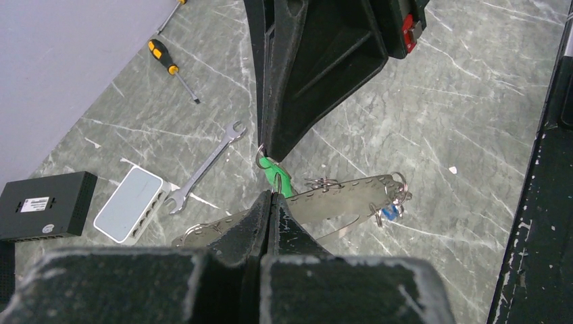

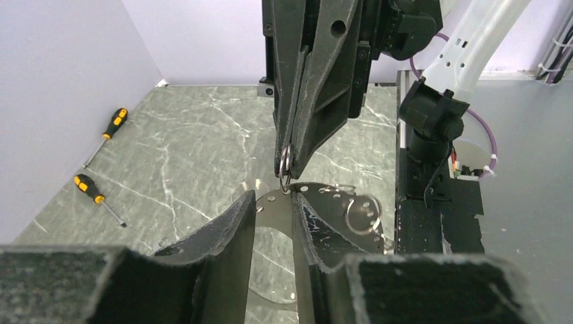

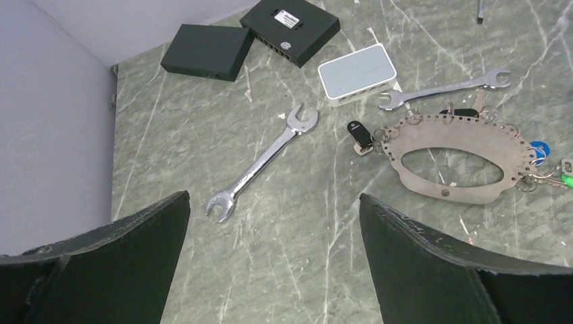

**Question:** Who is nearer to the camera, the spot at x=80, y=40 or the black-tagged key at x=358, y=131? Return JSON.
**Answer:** {"value": "black-tagged key at x=358, y=131"}

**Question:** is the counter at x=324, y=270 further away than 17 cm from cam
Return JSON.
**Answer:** {"value": true}

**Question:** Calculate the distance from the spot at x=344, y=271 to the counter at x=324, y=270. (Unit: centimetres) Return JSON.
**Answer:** {"value_cm": 2.4}

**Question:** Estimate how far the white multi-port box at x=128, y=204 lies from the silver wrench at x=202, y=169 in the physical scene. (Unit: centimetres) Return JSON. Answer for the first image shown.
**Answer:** {"value_cm": 11.4}

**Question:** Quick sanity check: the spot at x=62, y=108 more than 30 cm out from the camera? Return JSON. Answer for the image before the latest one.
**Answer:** {"value": true}

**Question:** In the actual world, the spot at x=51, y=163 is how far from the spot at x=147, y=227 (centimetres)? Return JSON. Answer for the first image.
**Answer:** {"value_cm": 26.6}

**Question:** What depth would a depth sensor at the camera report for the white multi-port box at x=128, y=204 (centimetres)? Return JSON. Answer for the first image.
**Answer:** {"value_cm": 41.7}

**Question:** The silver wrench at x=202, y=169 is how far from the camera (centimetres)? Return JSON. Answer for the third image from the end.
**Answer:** {"value_cm": 44.0}

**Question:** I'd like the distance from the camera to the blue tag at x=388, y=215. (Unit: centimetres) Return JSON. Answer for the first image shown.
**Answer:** {"value_cm": 34.6}

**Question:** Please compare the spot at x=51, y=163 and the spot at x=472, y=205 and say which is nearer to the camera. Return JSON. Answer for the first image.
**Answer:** {"value": "spot at x=472, y=205"}

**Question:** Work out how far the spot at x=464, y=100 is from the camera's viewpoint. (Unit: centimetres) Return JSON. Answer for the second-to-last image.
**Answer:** {"value_cm": 40.9}

